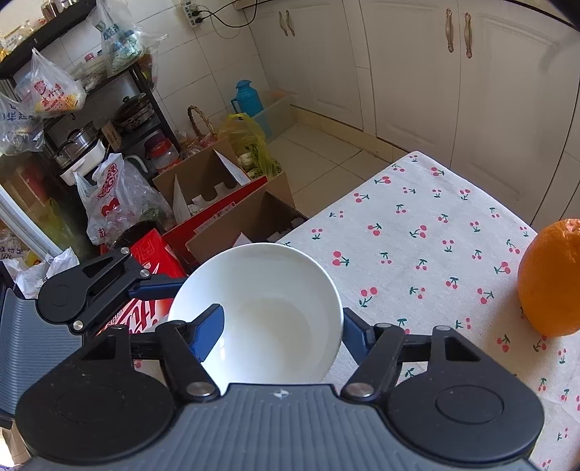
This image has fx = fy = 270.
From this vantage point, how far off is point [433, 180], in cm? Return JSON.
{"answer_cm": 24.9}
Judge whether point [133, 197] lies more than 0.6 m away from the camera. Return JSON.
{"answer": true}
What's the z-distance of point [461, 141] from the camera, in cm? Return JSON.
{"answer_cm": 70.8}
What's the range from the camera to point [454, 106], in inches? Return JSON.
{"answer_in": 25.3}
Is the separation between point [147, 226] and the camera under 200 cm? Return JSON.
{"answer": true}
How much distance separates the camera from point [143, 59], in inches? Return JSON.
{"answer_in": 30.6}
